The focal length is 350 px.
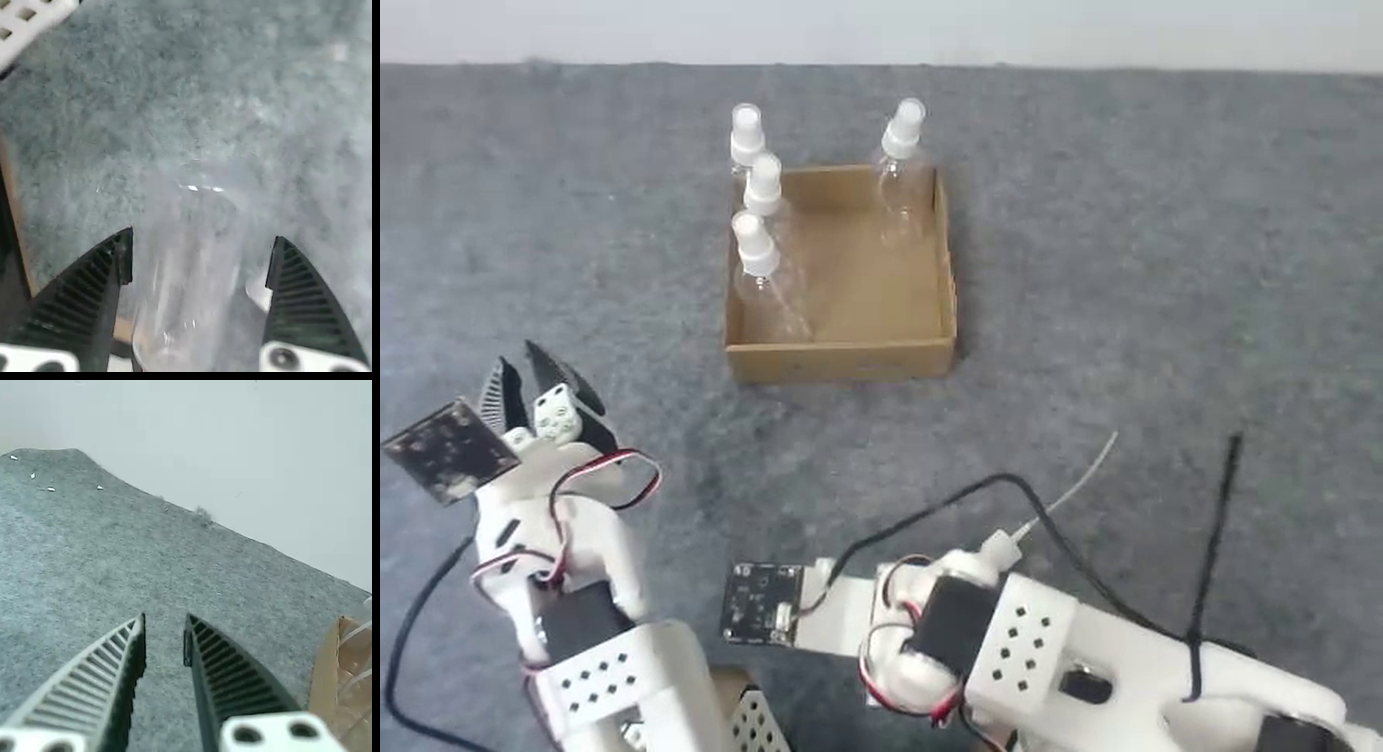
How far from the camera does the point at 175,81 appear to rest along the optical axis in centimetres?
15.4

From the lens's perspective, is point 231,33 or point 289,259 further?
point 231,33

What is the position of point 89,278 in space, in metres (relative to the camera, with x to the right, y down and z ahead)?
(-0.029, 0.027, 0.102)

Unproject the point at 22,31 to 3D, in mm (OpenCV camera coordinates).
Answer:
(-61, -58, 130)

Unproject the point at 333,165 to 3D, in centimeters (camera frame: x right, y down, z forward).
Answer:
(6.9, -1.0, 16.8)

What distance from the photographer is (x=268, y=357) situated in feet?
0.257

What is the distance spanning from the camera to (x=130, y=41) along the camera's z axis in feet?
0.483

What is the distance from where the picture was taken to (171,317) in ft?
0.607

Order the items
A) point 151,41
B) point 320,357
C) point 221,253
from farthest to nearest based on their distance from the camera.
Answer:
point 221,253 → point 151,41 → point 320,357

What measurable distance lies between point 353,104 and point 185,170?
0.267 ft

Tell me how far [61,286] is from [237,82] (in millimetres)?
110

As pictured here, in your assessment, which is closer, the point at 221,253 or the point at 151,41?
the point at 151,41

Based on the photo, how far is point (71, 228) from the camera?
16.9 cm

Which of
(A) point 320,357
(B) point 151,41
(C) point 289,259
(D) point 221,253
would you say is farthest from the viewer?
(D) point 221,253

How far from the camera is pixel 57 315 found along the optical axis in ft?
0.288

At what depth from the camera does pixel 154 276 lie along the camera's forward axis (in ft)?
0.586

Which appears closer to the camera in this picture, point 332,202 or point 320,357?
point 320,357

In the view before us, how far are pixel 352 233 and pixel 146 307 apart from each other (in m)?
0.111

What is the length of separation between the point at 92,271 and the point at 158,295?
0.083 metres

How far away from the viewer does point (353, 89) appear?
15.9 centimetres

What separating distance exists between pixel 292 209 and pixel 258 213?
0.017m

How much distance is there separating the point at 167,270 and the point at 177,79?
0.305ft

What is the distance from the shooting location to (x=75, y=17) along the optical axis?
0.469ft
